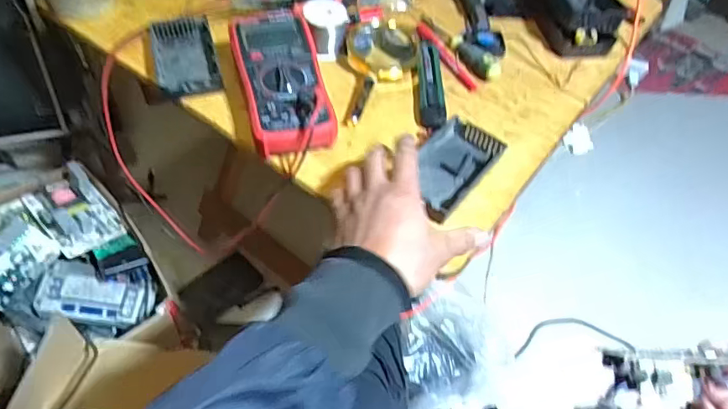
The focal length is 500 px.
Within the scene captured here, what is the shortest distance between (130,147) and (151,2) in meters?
0.620

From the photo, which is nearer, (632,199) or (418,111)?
(418,111)

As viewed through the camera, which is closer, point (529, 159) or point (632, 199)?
point (529, 159)

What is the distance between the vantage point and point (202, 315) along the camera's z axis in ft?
3.395

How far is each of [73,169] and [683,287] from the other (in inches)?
51.86

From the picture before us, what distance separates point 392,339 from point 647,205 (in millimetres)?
1100

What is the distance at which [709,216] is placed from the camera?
1.255m

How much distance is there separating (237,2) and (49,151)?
755 millimetres

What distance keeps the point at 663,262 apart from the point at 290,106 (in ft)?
3.526

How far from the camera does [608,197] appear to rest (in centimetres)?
135.0

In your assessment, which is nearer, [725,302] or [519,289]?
[725,302]

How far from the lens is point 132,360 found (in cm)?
61.5

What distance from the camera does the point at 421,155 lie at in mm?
537

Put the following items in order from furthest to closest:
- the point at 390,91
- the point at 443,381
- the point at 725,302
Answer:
the point at 725,302 → the point at 443,381 → the point at 390,91

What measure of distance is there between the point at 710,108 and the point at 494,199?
1.312 metres

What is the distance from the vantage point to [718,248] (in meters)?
1.177

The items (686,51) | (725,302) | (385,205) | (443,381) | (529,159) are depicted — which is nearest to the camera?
(385,205)

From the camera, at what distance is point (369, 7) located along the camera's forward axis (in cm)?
68.4

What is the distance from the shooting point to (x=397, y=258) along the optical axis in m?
0.379

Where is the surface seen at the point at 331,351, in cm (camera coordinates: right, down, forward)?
(-2.0, 9.2, 31.4)

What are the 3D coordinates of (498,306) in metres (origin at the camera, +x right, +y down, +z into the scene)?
(0.357, 0.270, 1.332)

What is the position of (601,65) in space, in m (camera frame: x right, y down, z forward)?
(0.316, -0.185, 0.668)

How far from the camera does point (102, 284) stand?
0.817m
